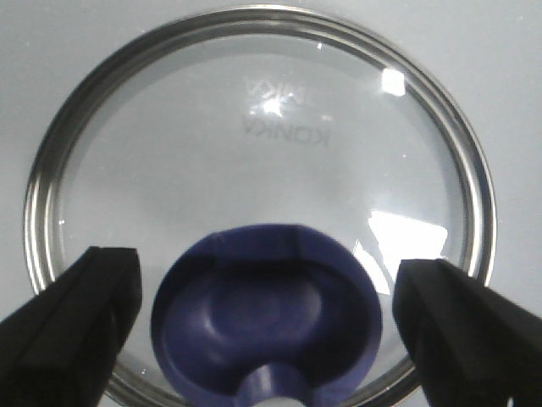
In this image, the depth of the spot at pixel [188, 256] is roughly 4.2 inches.
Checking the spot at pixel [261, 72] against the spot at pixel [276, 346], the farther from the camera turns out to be the spot at pixel [261, 72].
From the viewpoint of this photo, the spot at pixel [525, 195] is 6.5 inches away.
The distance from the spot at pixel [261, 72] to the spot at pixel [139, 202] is 2.7 inches.
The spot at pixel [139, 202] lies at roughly 6.5 inches from the camera.
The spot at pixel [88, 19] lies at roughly 5.8 inches from the camera.
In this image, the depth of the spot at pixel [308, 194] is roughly 6.5 inches.
